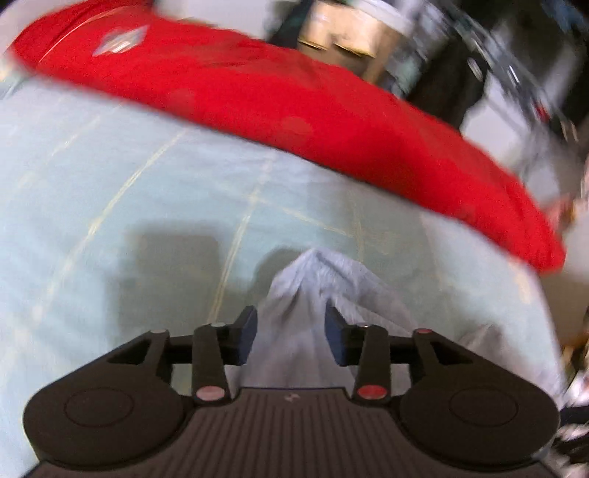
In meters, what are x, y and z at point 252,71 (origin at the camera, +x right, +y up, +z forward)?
(-0.077, 0.311, 0.406)

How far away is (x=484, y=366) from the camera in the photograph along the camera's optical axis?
66 mm

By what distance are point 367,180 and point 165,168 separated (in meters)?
0.332

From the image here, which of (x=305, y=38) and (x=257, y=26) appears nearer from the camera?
(x=305, y=38)

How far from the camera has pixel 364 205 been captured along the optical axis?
0.422 m

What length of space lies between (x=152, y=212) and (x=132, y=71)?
32.8cm

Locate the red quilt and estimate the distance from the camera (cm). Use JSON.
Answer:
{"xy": [257, 91], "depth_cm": 40.1}

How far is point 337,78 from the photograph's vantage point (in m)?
0.517

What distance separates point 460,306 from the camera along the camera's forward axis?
362 mm

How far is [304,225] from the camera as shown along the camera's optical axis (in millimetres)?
343

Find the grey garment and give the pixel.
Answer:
(313,286)

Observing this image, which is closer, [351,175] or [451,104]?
[351,175]

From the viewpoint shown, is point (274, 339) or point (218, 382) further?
point (274, 339)

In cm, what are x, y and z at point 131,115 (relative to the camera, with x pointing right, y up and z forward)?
(-27.8, 22.3, 36.1)

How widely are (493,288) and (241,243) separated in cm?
47.9

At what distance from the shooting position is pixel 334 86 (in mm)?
479

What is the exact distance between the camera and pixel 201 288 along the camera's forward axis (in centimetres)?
23.8

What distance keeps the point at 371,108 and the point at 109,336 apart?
21.69 inches

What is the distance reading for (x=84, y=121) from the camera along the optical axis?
31.1cm
